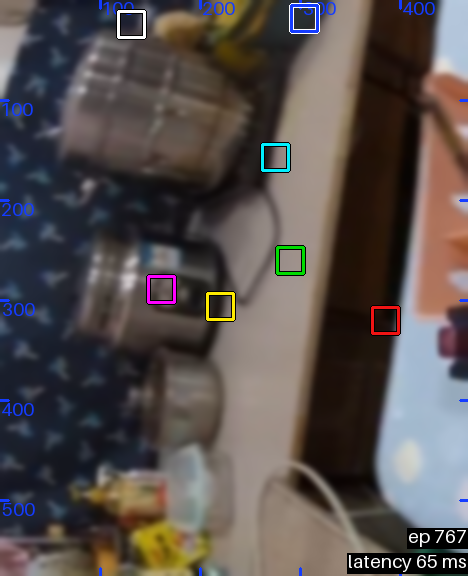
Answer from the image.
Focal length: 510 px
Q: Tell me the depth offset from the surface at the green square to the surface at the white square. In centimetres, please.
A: 37.3 centimeters.
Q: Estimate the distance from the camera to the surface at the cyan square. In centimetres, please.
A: 88.7 centimeters.
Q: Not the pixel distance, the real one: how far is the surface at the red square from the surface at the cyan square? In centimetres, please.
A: 34.6 centimeters.
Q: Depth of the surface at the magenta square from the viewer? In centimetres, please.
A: 91.8 centimeters.
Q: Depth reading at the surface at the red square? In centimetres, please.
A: 85.4 centimeters.
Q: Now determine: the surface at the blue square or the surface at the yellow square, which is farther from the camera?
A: The surface at the yellow square.
